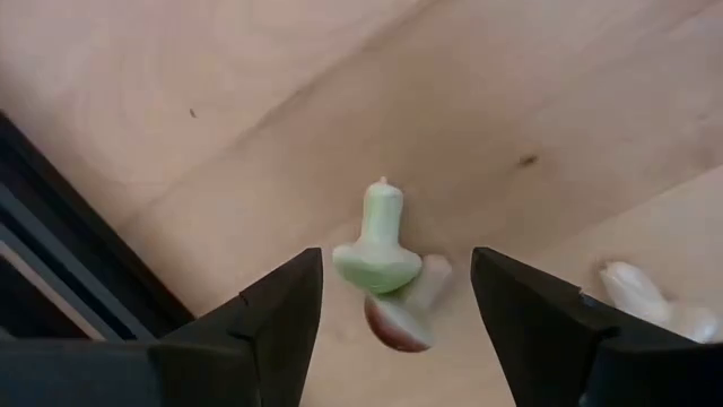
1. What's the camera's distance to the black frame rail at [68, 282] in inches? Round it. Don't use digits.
five inches
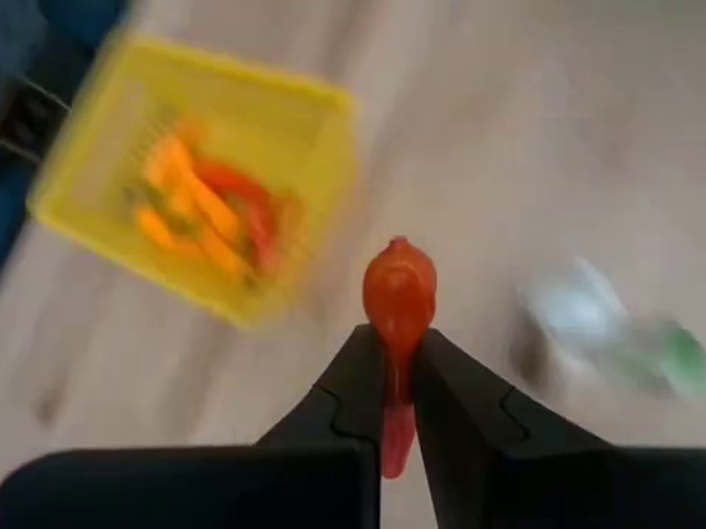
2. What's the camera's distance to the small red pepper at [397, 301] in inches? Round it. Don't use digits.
four inches
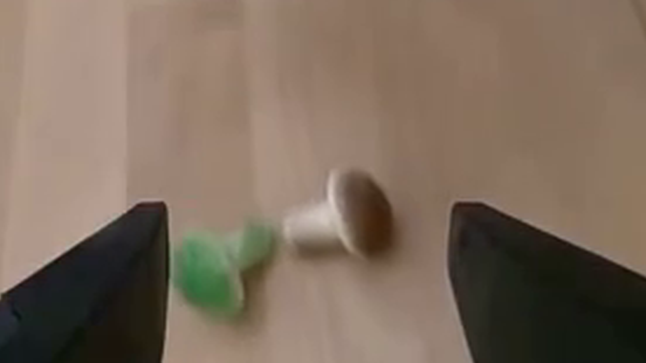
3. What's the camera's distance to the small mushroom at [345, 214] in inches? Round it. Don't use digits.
nine inches
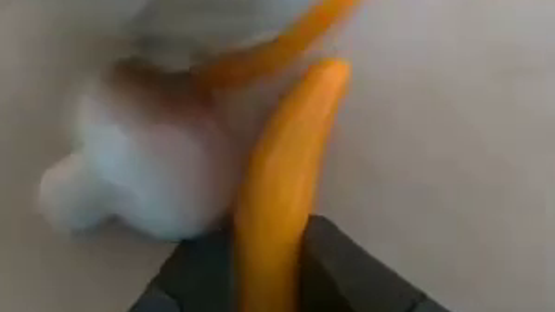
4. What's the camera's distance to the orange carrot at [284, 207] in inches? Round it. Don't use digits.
four inches
